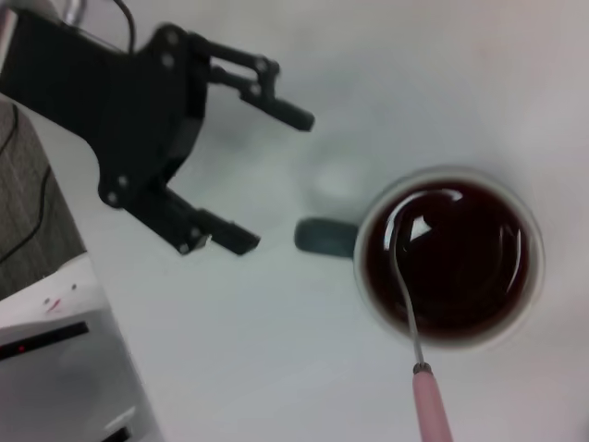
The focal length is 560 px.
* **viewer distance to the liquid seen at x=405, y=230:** 30.2 centimetres
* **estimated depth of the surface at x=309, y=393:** 34.2 centimetres
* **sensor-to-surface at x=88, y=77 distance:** 25.4 centimetres
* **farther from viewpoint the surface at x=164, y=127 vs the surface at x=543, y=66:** the surface at x=543, y=66
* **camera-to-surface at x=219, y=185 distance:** 35.5 centimetres
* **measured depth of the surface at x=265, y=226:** 34.8 centimetres
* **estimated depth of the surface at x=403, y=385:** 33.0 centimetres
